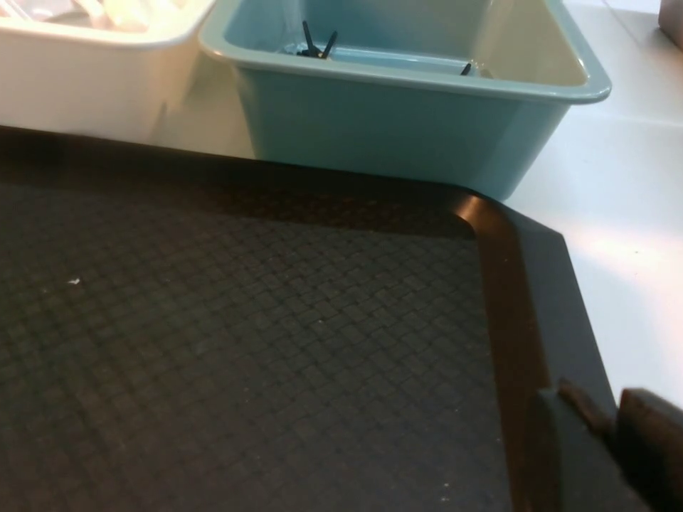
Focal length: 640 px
Operator: Not the pixel distance, the real one: how far is the point at (x=664, y=386) from the point at (x=496, y=235)?
Robot: 4.7 inches
Operator: Tell me the distance between the camera and the point at (x=664, y=386).
Robot: 12.0 inches
Operator: From the camera, how far is the point at (x=118, y=415)?
Robot: 10.5 inches
Operator: Check: the point at (x=447, y=402) nearer than 7 inches to camera?
Robot: nope
Operator: How far away from the viewer does the point at (x=382, y=300) sit?
Robot: 13.2 inches
Operator: Tell me how far into the scene the point at (x=580, y=265) sits, measured from the camera.
Robot: 14.8 inches
Operator: Any idea how far the point at (x=447, y=402) is from the point at (x=580, y=265)?
Robot: 5.6 inches
